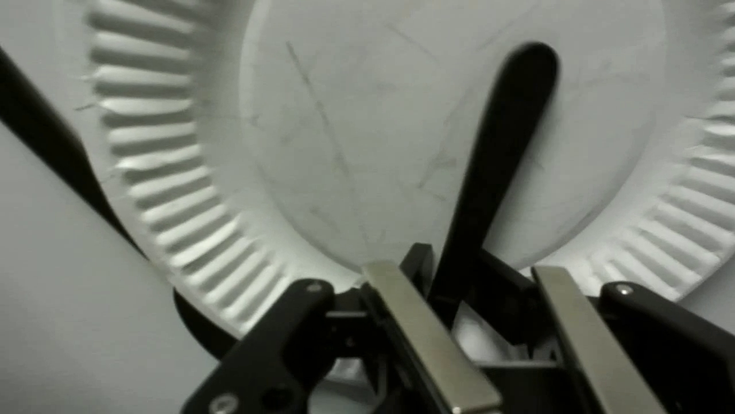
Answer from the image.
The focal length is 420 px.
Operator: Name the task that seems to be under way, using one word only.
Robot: Grasping
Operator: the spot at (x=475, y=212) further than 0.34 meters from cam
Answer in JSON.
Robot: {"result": false}
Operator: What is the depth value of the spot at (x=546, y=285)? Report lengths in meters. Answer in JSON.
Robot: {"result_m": 0.116}
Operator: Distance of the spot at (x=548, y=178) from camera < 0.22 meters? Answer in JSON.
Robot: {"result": true}
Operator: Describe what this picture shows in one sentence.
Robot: A gripper with two jaws is positioned around a slim black utensil-like object with a rounded end, over a scratched white plate with a ridged rim, while another dark, narrow object passes beneath the plate on the left.
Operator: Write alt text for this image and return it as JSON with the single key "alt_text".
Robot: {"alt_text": "Close-up view of a gripper around a black utensil-like object over a white plate with a fluted rim"}
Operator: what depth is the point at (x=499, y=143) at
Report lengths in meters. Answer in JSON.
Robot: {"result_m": 0.134}
